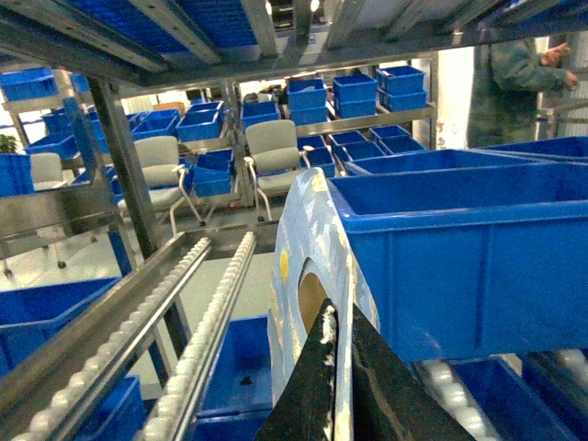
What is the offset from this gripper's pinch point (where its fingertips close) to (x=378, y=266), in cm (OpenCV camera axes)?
(6.8, 2.0, 27.9)

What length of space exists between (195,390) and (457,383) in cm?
32.0

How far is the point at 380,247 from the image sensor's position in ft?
1.218

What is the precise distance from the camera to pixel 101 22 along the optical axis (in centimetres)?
62.6

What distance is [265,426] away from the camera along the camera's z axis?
6.0 centimetres

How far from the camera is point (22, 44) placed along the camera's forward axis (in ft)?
1.763

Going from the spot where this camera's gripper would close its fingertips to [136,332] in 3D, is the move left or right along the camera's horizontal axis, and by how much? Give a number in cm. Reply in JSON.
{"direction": "left", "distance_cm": 29.6}

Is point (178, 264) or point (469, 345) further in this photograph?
point (178, 264)

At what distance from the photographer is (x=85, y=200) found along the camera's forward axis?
0.916 m

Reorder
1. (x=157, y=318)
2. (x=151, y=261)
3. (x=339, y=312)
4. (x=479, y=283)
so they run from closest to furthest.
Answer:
(x=339, y=312)
(x=479, y=283)
(x=157, y=318)
(x=151, y=261)

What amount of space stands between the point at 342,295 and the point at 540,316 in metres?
0.413

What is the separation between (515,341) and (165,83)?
97.5 centimetres

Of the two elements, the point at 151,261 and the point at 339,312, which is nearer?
the point at 339,312

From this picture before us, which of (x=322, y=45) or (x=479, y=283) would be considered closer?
(x=479, y=283)

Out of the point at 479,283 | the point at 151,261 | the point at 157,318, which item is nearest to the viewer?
the point at 479,283

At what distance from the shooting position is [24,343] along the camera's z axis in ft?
2.886

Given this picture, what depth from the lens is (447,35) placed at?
0.989m

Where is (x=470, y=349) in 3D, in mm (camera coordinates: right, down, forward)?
(189, 141, 415)

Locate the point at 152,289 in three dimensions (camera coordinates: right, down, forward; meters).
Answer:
(-0.344, 0.148, 0.844)

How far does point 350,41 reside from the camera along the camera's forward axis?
96.1 cm

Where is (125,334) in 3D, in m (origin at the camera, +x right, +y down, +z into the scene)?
(-0.297, 0.183, 0.612)

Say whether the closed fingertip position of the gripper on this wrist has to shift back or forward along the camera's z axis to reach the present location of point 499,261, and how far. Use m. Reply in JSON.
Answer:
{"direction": "forward", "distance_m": 0.281}

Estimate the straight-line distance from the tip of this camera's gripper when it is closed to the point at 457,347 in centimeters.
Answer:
37.3

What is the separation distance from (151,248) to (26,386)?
1.772 feet

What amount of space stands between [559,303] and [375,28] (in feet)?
2.555

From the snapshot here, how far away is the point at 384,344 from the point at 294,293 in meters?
0.071

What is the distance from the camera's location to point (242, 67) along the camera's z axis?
0.983 m
